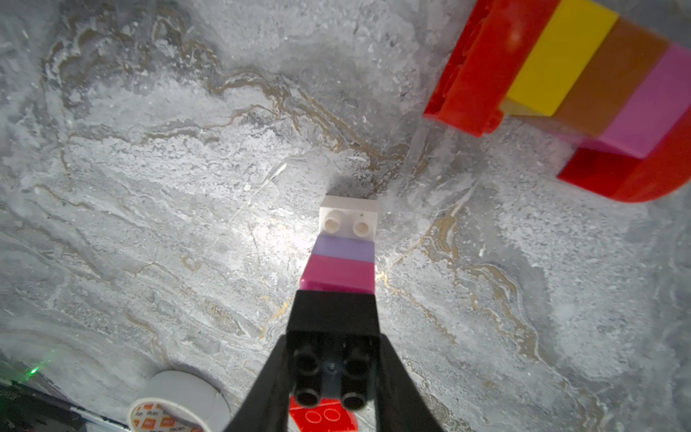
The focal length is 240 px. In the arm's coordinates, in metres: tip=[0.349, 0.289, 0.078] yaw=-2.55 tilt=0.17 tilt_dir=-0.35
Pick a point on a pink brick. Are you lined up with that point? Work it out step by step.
Pink brick: at (338, 272)
Where the gripper would land: (336, 349)
Error right in the image: about -0.002 m
Error up in the image: about 0.019 m
Image right, in the arm's axes = (cos(yaw), sin(yaw)) = (cos(-2.55), sin(-2.55)) = (-0.830, -0.558)
Image up, in the arm's axes = (-sin(yaw), cos(yaw)) = (0.558, -0.830)
Move = error right * image right + error up * image up = -0.002 * (-0.830, -0.558) + 0.019 * (0.558, -0.830) = (0.012, -0.015) m
Goal = tip + move = (0.349, 0.289) + (0.012, -0.015) = (0.361, 0.274) m
Length of the move = sqrt(0.012^2 + (-0.015)^2) = 0.019 m
Lined up (within 0.02 m)? 0.019 < 0.02, so yes
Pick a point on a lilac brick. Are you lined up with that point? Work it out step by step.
Lilac brick: at (343, 247)
Where the gripper would land: (336, 349)
Error right in the image: about -0.001 m
Error up in the image: about 0.021 m
Image right, in the arm's axes = (cos(yaw), sin(yaw)) = (cos(-2.55), sin(-2.55)) = (-0.830, -0.558)
Image up, in the arm's axes = (-sin(yaw), cos(yaw)) = (0.558, -0.830)
Move = error right * image right + error up * image up = -0.001 * (-0.830, -0.558) + 0.021 * (0.558, -0.830) = (0.013, -0.017) m
Goal = tip + move = (0.349, 0.289) + (0.013, -0.017) = (0.362, 0.272) m
Length of the move = sqrt(0.013^2 + (-0.017)^2) = 0.021 m
Lined up (within 0.02 m)? 0.021 >= 0.02, so no
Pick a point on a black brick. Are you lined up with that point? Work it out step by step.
Black brick: at (333, 317)
Where the gripper would land: (336, 349)
Error right in the image: about -0.001 m
Error up in the image: about 0.016 m
Image right, in the arm's axes = (cos(yaw), sin(yaw)) = (cos(-2.55), sin(-2.55)) = (-0.830, -0.558)
Image up, in the arm's axes = (-sin(yaw), cos(yaw)) = (0.558, -0.830)
Move = error right * image right + error up * image up = -0.001 * (-0.830, -0.558) + 0.016 * (0.558, -0.830) = (0.010, -0.013) m
Goal = tip + move = (0.349, 0.289) + (0.010, -0.013) = (0.359, 0.276) m
Length of the move = sqrt(0.010^2 + (-0.013)^2) = 0.016 m
Lined up (within 0.02 m)? 0.016 < 0.02, so yes
